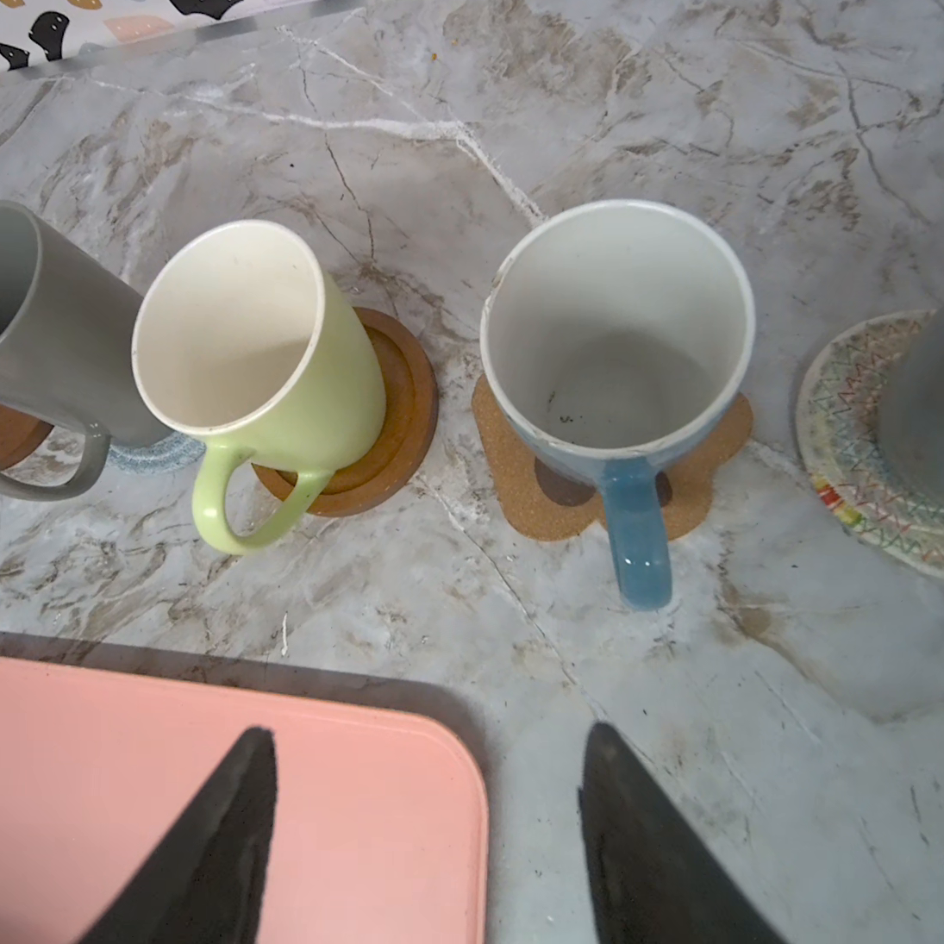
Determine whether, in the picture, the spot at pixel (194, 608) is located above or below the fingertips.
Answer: above
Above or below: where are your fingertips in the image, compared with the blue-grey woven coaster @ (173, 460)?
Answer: below
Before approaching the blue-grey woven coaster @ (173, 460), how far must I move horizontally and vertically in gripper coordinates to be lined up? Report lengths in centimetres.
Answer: 14.2 cm left / 7.9 cm down
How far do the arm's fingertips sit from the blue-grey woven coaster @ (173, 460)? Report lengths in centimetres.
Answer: approximately 28.1 cm
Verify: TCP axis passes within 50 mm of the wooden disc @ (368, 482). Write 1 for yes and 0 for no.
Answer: 0
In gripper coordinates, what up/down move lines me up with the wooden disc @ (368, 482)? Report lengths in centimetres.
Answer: 6.9 cm down
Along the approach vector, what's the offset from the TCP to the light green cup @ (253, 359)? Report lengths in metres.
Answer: approximately 0.198 m
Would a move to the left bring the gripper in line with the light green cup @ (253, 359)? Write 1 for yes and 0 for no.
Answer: 1
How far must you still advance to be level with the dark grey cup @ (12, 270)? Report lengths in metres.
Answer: approximately 0.223 m
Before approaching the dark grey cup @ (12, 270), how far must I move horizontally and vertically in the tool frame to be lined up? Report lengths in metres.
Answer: 0.198 m left / 0.024 m up
